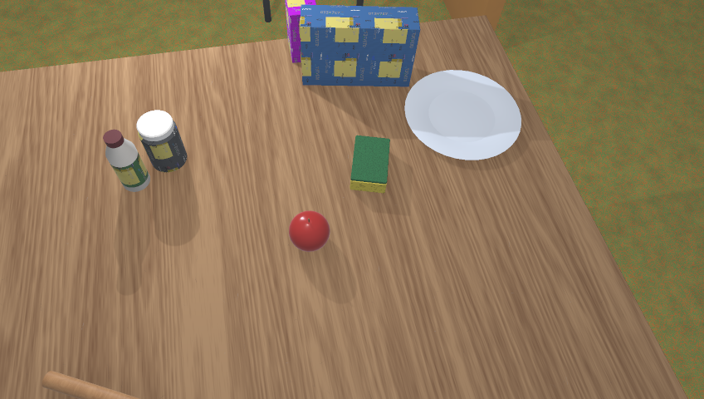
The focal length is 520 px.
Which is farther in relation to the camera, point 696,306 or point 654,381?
point 696,306

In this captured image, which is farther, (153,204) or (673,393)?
(153,204)

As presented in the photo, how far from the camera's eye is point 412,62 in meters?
1.09

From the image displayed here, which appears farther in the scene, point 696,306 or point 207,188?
point 696,306

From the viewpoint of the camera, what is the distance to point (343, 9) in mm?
1036

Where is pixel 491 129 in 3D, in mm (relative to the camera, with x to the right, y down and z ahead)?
(292, -147, 1095)

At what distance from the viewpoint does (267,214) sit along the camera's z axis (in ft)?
3.17

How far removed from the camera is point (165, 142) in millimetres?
928

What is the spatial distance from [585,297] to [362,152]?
1.564ft

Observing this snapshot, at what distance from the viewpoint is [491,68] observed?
119.4cm

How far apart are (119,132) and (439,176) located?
589 mm

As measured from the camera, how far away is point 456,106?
112.3 cm

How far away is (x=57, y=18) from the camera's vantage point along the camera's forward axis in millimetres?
2143

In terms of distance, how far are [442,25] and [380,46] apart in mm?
289

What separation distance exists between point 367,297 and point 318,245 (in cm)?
12.1

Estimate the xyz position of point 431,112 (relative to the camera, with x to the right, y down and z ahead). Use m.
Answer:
(0.169, -0.185, 1.111)

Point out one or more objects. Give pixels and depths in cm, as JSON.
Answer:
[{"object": "jar", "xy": [161, 140], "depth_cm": 92.5}, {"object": "box", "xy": [358, 45], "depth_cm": 104.6}, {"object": "bottle", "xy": [125, 161], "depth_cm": 90.2}, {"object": "sponge", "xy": [370, 164], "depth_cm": 99.0}]

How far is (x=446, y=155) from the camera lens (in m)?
1.04
